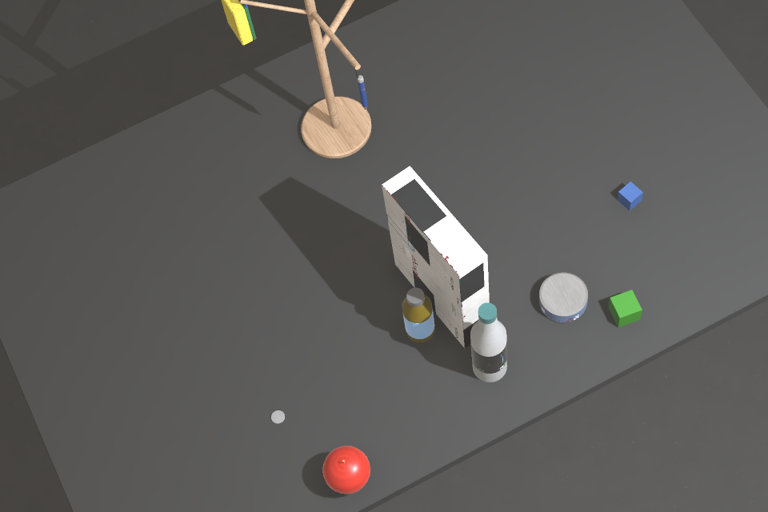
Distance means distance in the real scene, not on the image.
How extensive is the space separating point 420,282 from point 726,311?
0.539 metres

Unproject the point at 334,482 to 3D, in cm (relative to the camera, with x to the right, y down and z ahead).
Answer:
(-8.1, 37.4, 228.7)

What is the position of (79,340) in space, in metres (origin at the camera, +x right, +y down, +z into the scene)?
(-0.551, 0.153, 2.509)

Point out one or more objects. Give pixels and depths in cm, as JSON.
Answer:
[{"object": "box", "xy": [436, 253], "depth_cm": 221.8}, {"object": "sponge", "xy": [239, 20], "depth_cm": 233.7}]

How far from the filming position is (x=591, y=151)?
2.598m

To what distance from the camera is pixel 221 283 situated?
2.537m

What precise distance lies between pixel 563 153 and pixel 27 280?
102.7 centimetres

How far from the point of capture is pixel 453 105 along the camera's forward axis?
8.760 ft

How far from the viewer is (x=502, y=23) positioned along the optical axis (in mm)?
2747

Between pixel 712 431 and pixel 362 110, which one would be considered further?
pixel 712 431

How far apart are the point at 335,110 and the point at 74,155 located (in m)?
0.525

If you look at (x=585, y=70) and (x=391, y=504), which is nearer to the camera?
(x=585, y=70)

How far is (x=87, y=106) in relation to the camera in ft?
11.826

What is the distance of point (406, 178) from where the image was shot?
2264mm

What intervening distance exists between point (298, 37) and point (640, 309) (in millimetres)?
1566

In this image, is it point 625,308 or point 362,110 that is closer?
point 625,308

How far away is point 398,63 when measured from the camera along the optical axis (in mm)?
2725

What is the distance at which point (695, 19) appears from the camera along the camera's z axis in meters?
2.713
